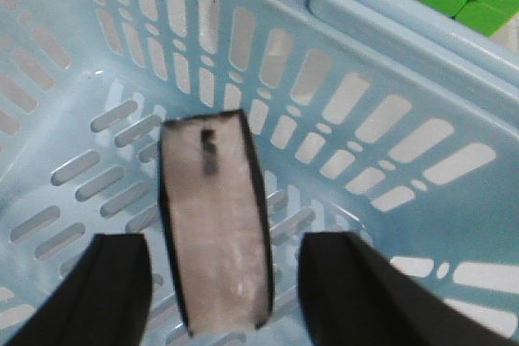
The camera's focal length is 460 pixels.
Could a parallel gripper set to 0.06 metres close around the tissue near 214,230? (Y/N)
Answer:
Y
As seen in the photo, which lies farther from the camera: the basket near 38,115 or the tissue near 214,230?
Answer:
the basket
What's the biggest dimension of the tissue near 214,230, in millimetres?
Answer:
57 millimetres
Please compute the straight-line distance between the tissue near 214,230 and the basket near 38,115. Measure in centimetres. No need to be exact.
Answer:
25 centimetres
